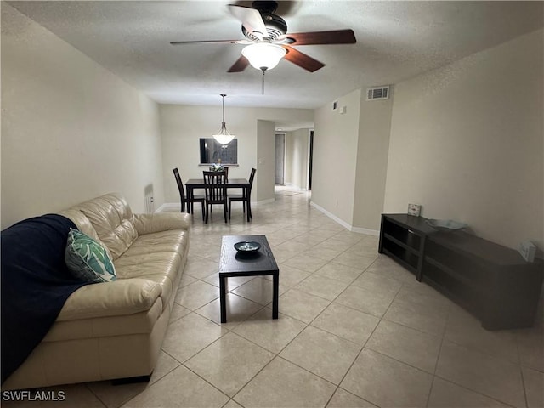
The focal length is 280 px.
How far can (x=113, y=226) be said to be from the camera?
105 inches

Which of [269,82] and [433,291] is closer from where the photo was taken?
[433,291]

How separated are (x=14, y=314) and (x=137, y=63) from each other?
2.84m

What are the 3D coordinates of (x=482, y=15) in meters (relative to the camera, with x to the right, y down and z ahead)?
(1.51, -1.35, 1.98)

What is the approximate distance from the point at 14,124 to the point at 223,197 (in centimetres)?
345

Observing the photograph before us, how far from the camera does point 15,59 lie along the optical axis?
1907mm

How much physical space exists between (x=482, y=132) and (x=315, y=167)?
403 cm

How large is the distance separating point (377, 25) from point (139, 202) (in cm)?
420

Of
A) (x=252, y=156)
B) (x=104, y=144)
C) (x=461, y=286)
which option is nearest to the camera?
(x=461, y=286)

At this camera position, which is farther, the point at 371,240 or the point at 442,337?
the point at 371,240

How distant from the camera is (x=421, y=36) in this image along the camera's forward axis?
2340mm

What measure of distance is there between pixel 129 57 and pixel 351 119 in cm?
333

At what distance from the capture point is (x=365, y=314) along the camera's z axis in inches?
92.1

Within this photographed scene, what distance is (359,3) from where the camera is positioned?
1.82 metres

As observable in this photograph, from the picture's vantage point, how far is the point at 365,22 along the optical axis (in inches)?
81.7

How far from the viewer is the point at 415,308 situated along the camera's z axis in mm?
2439

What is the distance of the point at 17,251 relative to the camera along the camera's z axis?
1460 mm

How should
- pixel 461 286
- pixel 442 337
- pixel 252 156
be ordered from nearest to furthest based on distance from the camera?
pixel 442 337 < pixel 461 286 < pixel 252 156

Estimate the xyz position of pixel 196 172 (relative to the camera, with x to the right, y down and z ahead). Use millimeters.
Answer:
(-1804, -764, 6605)

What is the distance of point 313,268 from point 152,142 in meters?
4.27

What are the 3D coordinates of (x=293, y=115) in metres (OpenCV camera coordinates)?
(0.53, -2.16, 6.70)

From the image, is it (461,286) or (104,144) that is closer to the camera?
(461,286)

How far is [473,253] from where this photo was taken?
7.53 ft
